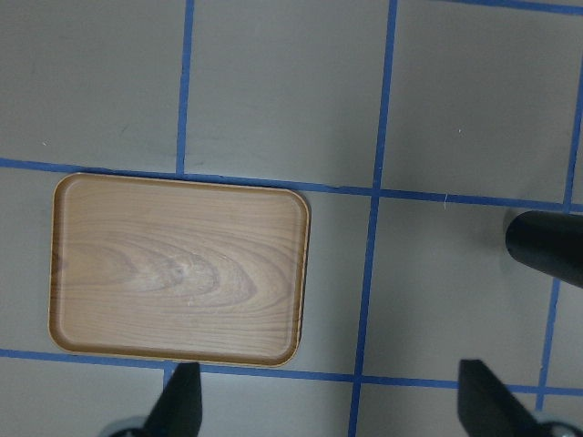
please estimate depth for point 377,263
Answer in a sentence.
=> From where the picture was taken, point 377,263 is about 534 mm away.
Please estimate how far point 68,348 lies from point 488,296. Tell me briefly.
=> Straight-line distance, point 68,348 to point 488,296: 539 mm.
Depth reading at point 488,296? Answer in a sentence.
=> Seen from the camera, point 488,296 lies at a depth of 541 mm.
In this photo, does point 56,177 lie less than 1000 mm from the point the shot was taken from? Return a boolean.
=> True
